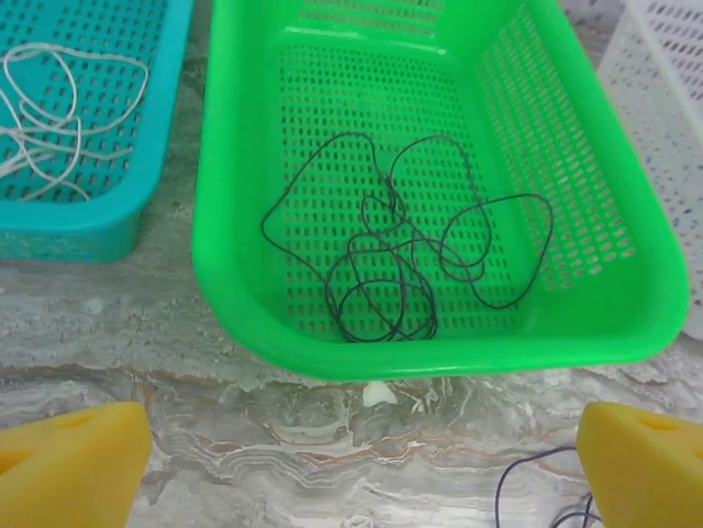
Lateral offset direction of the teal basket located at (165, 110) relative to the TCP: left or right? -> left
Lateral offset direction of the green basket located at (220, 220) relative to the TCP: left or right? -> left
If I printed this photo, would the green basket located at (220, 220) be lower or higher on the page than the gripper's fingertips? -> higher
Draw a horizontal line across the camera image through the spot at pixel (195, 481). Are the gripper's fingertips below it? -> no
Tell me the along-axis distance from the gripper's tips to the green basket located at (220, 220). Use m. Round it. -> 0.11 m
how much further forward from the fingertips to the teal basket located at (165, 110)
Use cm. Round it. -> 14 cm
